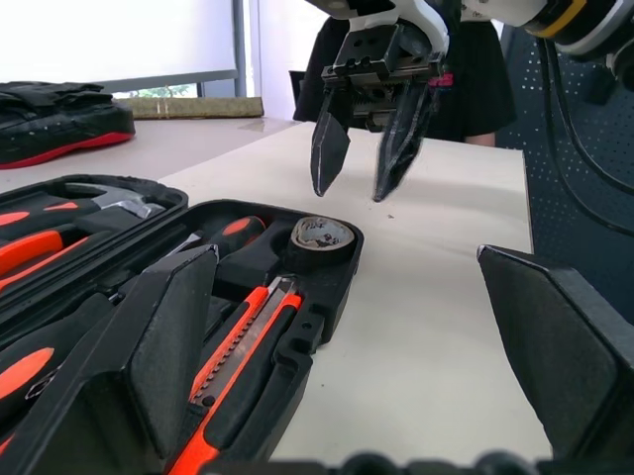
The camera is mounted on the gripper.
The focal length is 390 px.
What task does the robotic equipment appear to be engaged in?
The robotic grippers appear to be handling items from a tool kit on a table.
Less than 40 cm from the camera: is that where the surface at x=343, y=285 is? True or false?
True
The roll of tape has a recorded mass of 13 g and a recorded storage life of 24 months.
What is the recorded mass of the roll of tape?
The recorded mass of the roll of tape is 13 g.
Hey, which is nearer the camera, the dark grey tape roll at x=319, y=237 or the surface at x=408, y=51?
The surface at x=408, y=51.
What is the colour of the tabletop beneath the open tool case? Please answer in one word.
White
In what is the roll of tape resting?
In the black tool case.
How far does the camera sit from the surface at x=298, y=109? Round it.
94 cm, roughly.
